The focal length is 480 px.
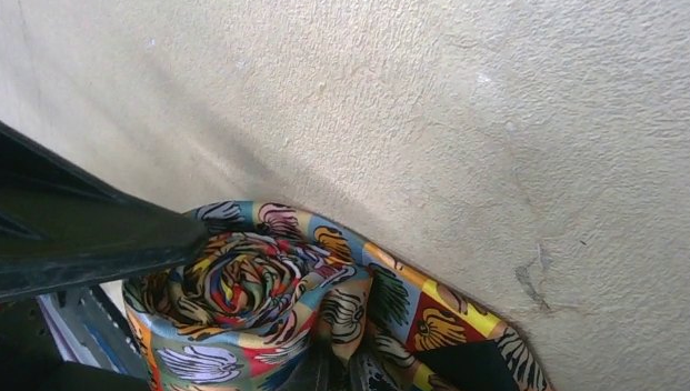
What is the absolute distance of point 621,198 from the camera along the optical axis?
8.5 cm

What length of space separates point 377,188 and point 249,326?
0.048 meters

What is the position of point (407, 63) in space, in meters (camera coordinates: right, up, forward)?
(0.014, 0.028, 0.107)

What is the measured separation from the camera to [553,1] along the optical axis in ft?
0.269

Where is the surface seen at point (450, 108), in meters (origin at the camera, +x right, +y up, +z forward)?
(0.022, 0.018, 0.103)

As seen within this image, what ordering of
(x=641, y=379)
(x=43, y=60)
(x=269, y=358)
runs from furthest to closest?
1. (x=43, y=60)
2. (x=269, y=358)
3. (x=641, y=379)

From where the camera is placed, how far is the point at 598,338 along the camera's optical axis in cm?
9.7

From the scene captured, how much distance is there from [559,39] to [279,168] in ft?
0.302

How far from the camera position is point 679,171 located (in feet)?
0.254

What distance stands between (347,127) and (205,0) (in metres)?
0.063

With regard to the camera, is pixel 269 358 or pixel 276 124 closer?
pixel 269 358

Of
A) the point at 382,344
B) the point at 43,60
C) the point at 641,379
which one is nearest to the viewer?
the point at 641,379

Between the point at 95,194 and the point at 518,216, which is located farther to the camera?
the point at 95,194

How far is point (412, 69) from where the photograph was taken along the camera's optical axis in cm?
10.6

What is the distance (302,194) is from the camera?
150 millimetres

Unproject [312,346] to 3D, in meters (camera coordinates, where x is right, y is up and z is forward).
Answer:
(-0.009, -0.040, 0.126)

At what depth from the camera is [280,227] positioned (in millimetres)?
149

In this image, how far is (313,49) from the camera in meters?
0.125

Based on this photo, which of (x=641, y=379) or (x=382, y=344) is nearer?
(x=641, y=379)

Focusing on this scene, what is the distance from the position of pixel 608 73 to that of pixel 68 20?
23.1 cm

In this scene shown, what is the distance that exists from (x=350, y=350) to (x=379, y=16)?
3.32 inches

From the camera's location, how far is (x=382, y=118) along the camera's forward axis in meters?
0.117

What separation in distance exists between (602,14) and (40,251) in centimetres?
12.6
